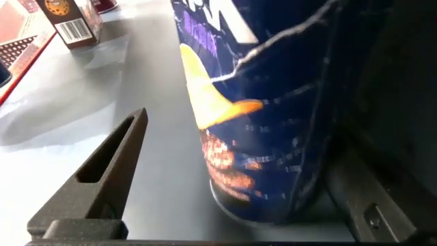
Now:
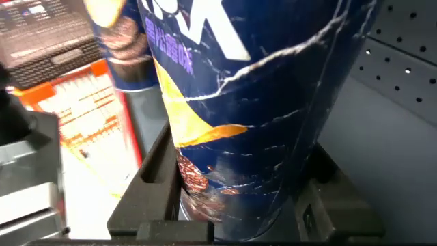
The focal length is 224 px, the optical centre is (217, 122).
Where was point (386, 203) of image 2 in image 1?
out of view
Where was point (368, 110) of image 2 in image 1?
hidden
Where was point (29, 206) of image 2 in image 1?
out of view
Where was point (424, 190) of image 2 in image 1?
out of view
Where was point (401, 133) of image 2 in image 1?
out of view
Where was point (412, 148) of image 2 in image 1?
out of view
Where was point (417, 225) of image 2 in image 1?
out of view
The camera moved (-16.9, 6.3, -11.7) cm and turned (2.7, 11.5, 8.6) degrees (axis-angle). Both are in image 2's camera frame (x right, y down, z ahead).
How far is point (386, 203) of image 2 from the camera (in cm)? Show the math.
Same point in image 1: out of view, so can't triangulate
Estimated depth ≈ 20.4 cm
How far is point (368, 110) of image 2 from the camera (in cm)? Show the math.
Same point in image 1: hidden, so can't triangulate
Estimated depth ≈ 28.2 cm
